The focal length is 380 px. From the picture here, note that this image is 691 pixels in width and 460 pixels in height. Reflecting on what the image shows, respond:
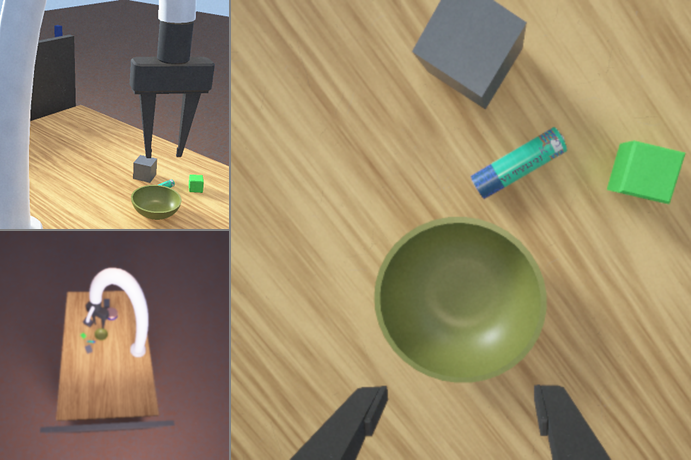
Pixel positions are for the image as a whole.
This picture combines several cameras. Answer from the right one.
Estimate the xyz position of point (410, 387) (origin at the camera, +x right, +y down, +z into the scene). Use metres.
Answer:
(-0.030, 0.095, 0.233)

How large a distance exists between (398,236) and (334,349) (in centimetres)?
8.0

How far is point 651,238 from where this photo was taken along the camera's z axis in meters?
0.20

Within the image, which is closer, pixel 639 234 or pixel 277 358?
pixel 639 234

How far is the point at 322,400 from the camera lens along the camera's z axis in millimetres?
241

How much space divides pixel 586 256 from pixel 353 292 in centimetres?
13.5

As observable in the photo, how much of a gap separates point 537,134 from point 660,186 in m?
0.07

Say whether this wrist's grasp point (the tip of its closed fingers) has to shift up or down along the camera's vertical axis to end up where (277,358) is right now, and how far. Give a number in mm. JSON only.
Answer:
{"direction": "down", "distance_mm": 30}

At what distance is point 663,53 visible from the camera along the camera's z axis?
189 millimetres

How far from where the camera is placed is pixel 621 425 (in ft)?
0.73

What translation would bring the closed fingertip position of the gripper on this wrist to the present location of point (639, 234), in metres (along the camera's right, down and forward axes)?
(0.098, -0.045, 0.091)

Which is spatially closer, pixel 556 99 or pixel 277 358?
pixel 556 99

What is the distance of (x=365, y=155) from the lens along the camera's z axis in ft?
0.70

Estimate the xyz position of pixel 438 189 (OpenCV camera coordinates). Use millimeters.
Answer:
(-12, -22, 212)

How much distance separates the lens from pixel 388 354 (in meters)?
0.23

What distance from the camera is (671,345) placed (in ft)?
0.69

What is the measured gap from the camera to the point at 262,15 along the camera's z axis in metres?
0.21

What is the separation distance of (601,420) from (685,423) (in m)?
0.05

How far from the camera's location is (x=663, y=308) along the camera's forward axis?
0.685 feet

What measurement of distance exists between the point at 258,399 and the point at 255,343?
0.121ft

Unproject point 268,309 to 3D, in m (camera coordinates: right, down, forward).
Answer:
(-0.113, 0.047, 0.235)

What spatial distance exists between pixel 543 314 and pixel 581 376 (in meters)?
0.06

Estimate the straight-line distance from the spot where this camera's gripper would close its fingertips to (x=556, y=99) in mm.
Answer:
152
